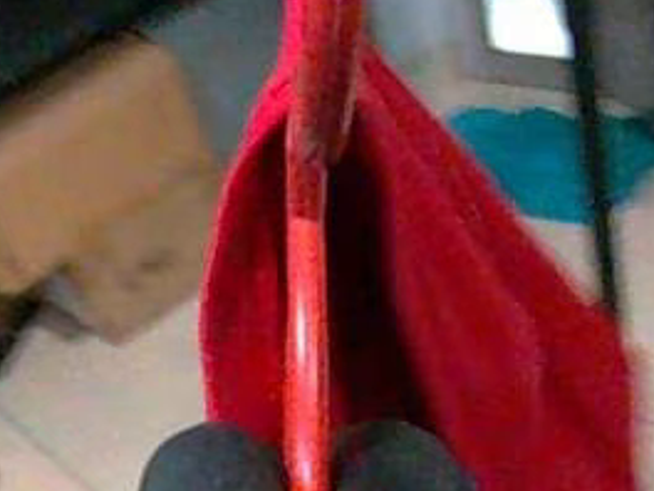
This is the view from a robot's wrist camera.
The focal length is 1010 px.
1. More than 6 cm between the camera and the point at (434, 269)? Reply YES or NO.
YES
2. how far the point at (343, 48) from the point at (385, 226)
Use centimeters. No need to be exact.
3 cm
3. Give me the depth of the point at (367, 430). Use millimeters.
87 mm
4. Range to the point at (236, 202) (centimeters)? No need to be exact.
11 cm
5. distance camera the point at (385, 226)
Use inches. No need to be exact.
4 in
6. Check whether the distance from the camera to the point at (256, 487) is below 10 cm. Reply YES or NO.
YES
